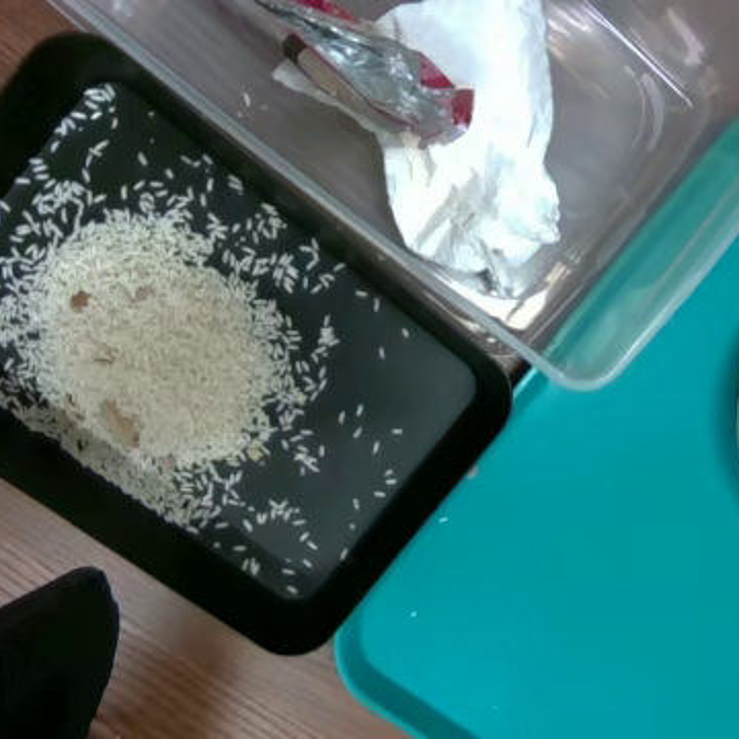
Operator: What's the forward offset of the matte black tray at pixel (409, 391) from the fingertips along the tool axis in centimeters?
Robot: about 25.1 centimetres
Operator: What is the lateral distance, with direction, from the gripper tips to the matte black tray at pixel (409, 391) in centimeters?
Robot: 1.5 centimetres to the left
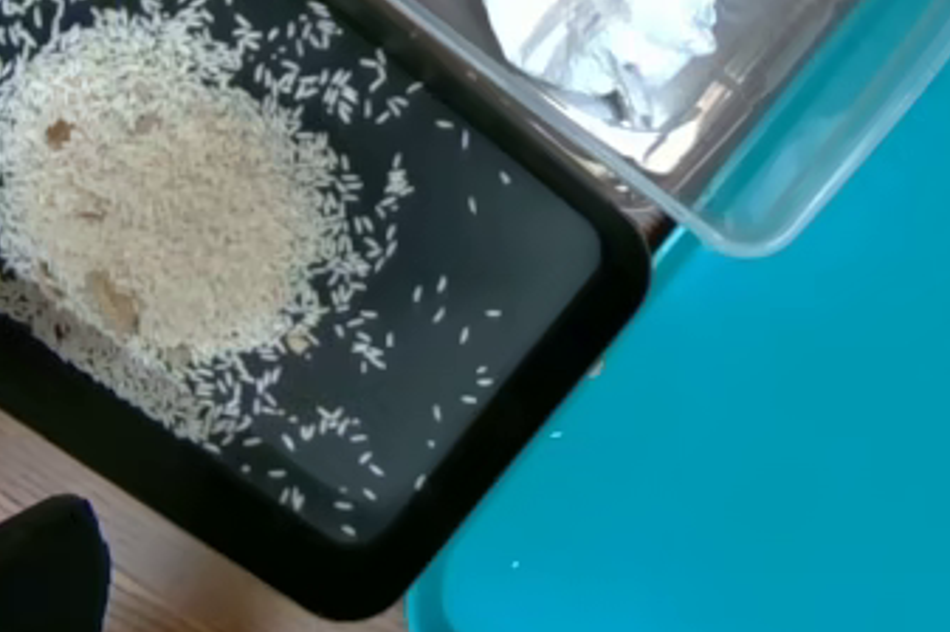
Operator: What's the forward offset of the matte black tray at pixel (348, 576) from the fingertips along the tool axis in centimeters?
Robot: about 19.9 centimetres
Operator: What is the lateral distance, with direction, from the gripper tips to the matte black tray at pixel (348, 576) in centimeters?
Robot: 8.1 centimetres to the left
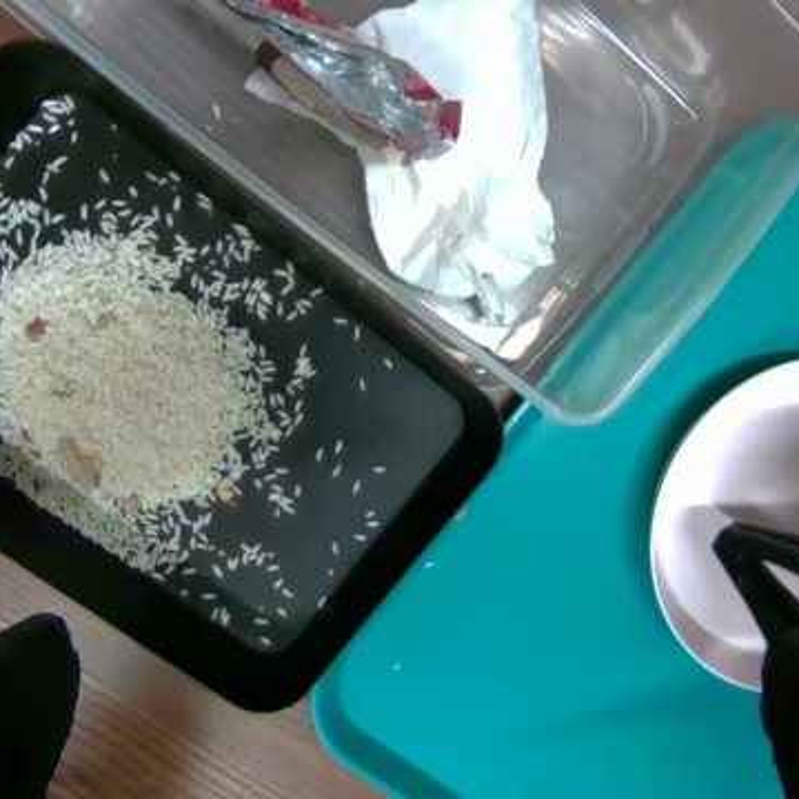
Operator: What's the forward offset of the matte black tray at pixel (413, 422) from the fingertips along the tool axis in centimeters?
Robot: about 25.3 centimetres
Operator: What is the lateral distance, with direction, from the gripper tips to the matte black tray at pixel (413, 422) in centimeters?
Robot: 0.5 centimetres to the left
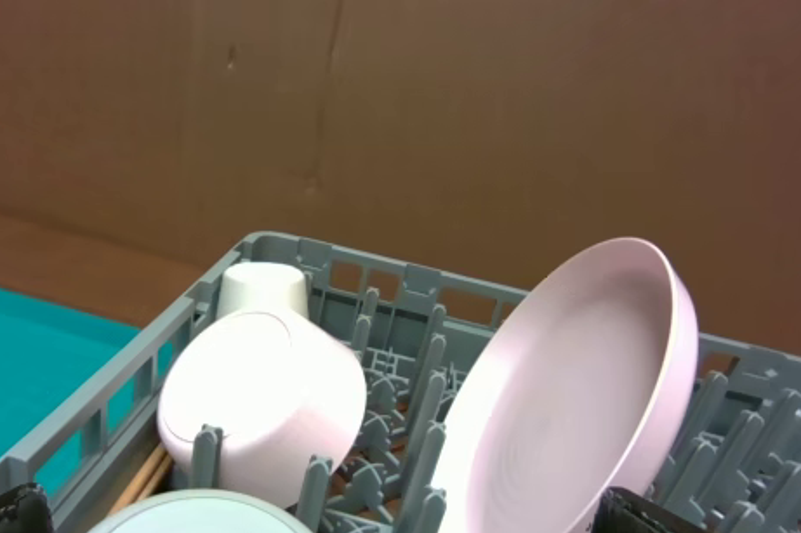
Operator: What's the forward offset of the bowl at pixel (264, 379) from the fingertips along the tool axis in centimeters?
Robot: about 17.6 centimetres
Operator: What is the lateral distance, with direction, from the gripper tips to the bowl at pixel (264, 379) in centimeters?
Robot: 2.9 centimetres to the left
